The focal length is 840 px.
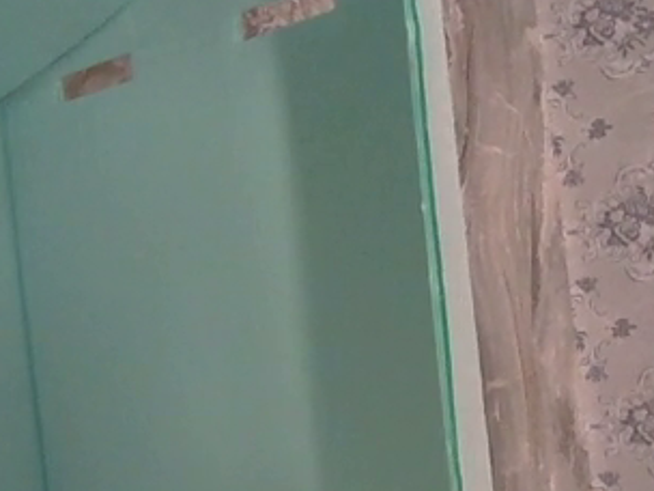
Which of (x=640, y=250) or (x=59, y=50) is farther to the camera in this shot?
(x=640, y=250)

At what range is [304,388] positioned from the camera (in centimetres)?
14.7

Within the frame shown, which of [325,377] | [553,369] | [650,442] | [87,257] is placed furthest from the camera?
[650,442]

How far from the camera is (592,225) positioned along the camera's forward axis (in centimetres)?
47.7

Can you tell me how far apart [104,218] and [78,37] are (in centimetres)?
3.4

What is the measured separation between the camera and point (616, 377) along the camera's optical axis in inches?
18.43

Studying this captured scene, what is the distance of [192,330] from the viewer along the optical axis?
0.159 meters

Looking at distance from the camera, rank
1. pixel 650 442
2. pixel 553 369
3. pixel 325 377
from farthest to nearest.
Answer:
pixel 650 442 → pixel 553 369 → pixel 325 377

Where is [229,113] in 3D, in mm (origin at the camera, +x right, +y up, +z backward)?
(-16, 23, -155)

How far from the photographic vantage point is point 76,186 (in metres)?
0.173

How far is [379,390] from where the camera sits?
140mm

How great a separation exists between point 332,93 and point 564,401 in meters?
0.314

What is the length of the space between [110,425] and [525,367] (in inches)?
10.03

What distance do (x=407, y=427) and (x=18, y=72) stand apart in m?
0.103

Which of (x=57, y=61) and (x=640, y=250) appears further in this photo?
(x=640, y=250)

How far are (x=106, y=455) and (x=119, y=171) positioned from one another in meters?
0.055

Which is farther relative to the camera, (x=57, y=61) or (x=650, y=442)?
(x=650, y=442)

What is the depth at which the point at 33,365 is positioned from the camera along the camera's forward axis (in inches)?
7.06

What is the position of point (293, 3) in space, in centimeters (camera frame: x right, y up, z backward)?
(-0.5, 4.0, -14.7)

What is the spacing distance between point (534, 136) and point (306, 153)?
11.95 inches

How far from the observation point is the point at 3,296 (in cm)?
17.9

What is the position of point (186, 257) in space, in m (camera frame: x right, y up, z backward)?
(-0.025, -0.002, -0.160)

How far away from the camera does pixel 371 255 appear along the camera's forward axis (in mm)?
141
